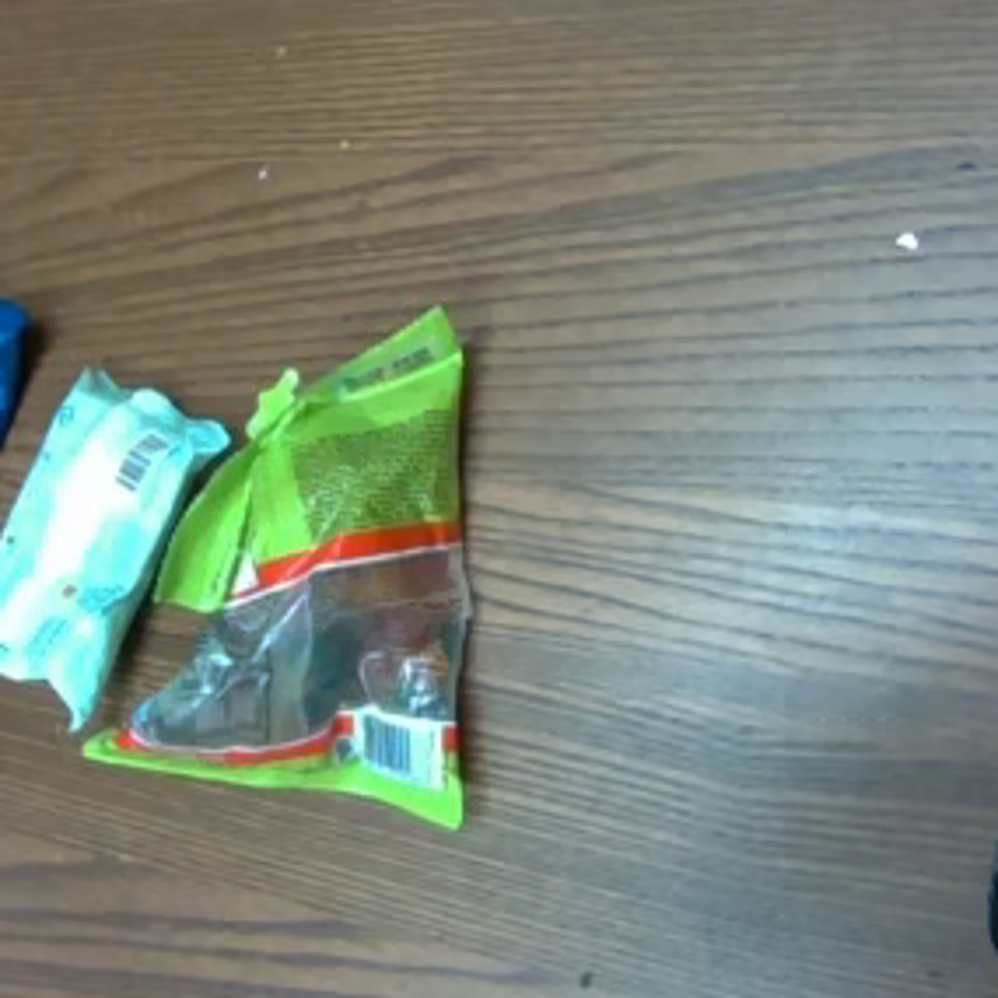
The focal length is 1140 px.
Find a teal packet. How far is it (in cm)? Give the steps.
Position in the image: (124, 453)
Endpoints: (15, 677), (160, 394)
Apparent size = sqrt((160 - 15)**2 + (677 - 394)**2) = 318 px
Actual size ~ 12.4 cm
Distance = focal length * actual size / apparent size = 1140 * 12.4 / 318 = 44.5 cm
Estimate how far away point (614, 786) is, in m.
0.379
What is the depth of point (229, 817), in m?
0.430
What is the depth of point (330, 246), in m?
0.450
